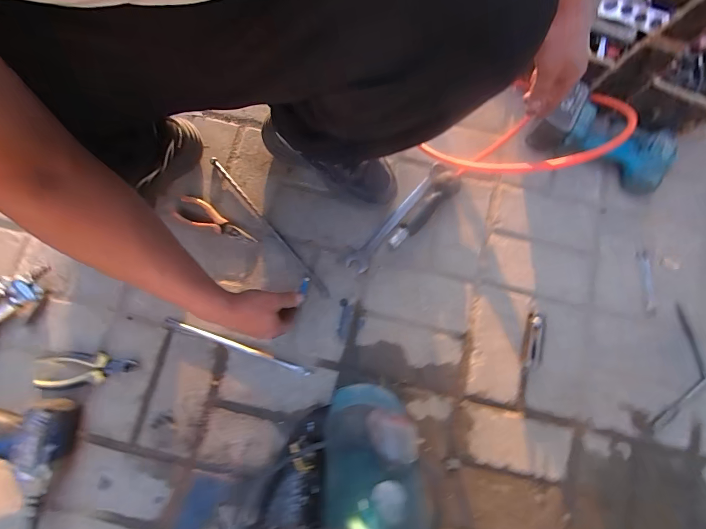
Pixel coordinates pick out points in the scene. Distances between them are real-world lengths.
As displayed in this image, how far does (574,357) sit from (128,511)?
74.7 centimetres

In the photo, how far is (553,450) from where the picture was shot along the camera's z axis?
0.565m

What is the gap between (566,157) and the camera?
0.512 m

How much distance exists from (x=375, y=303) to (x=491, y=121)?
0.431 meters

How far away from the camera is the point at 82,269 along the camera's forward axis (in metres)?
0.597

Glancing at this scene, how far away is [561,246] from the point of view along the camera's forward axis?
0.628 m

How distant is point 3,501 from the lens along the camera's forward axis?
0.533m

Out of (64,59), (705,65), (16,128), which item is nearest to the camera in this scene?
(16,128)

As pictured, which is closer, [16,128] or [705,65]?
[16,128]

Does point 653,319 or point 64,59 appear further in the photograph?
point 653,319

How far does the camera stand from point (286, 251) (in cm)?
60.9

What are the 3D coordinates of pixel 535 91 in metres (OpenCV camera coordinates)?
(0.246, -0.234, 0.466)

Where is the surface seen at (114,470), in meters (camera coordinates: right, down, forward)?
(-0.374, 0.323, 0.543)

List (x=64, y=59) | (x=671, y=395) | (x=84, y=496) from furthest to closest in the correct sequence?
1. (x=671, y=395)
2. (x=84, y=496)
3. (x=64, y=59)

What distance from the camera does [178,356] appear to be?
0.572 meters

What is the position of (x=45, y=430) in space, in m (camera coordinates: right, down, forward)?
(-0.439, 0.237, 0.495)

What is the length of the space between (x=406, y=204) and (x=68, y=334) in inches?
24.15

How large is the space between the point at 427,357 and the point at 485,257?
0.208 metres

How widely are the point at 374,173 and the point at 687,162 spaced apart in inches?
24.56

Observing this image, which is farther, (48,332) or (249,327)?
(48,332)

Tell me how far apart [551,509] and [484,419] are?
16.6 centimetres

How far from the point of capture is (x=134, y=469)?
0.540 metres

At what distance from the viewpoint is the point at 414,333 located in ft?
1.957
